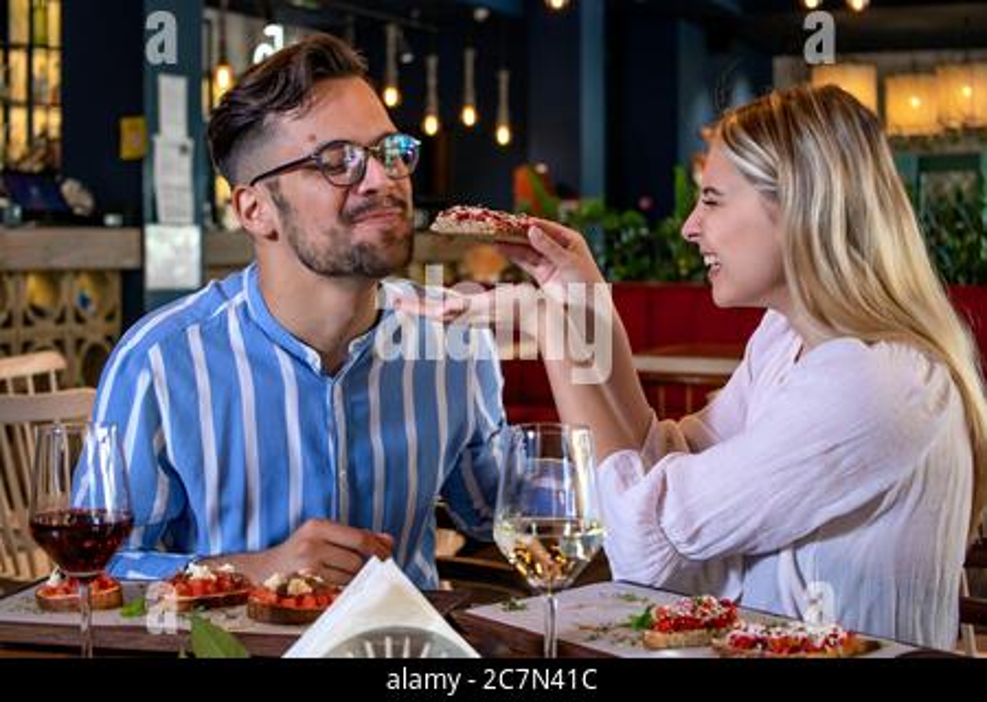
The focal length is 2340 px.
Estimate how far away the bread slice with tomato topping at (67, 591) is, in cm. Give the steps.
Opposite edges: (35, 591), (122, 591)
True size ≈ 7.5 cm
Apparent size = 122 - 35 = 87 px
Distance from the camera = focal length * true size / apparent size = 2340 * 7.5 / 87 = 201.7 cm
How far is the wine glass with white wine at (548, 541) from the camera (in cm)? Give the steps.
Opposite edges: (548, 423), (548, 657)
True size ≈ 17.8 cm
Apparent size = 657 - 423 = 234 px
Distance from the camera = focal length * true size / apparent size = 2340 * 17.8 / 234 = 178.0 cm
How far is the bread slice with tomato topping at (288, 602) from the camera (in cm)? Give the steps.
Opposite edges: (247, 595), (337, 595)
True size ≈ 7.5 cm
Apparent size = 337 - 247 = 90 px
Distance from the camera = focal length * true size / apparent size = 2340 * 7.5 / 90 = 195.0 cm
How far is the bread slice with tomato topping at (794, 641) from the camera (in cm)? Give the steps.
Opposite edges: (711, 642), (876, 642)
True size ≈ 12.9 cm
Apparent size = 876 - 711 = 165 px
Distance from the camera = focal length * true size / apparent size = 2340 * 12.9 / 165 = 182.9 cm
